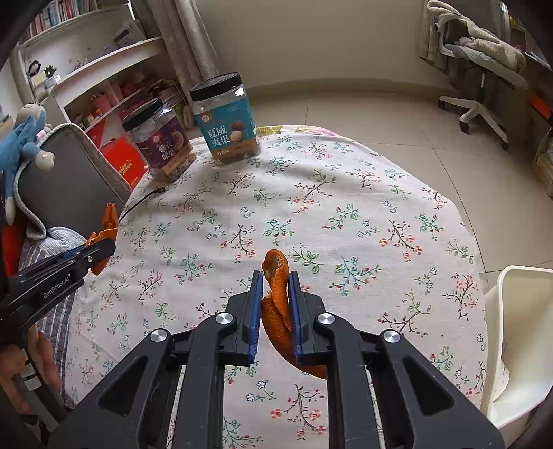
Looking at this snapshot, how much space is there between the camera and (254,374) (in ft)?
0.56

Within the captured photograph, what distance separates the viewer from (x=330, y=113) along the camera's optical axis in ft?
3.39

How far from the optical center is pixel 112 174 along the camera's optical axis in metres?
0.41

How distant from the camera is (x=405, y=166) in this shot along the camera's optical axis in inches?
26.65

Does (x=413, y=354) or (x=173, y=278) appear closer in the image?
(x=413, y=354)

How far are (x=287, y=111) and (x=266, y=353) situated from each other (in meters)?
1.26

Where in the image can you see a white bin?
(518, 311)

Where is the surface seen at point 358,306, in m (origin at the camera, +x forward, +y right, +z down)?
(0.194, 0.083, 0.082)

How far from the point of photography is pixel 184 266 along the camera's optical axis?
27.0 centimetres

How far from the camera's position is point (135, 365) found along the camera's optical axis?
46mm

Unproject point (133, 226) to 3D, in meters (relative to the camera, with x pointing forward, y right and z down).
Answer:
(0.348, -0.277, 0.001)

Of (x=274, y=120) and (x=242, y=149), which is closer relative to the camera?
(x=242, y=149)

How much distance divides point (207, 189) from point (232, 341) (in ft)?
1.06

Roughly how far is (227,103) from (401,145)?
78.3 centimetres

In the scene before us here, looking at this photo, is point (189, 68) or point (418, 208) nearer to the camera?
point (418, 208)

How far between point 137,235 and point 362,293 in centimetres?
37.7

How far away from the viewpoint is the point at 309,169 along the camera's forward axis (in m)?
0.32

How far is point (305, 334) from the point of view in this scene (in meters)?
0.07
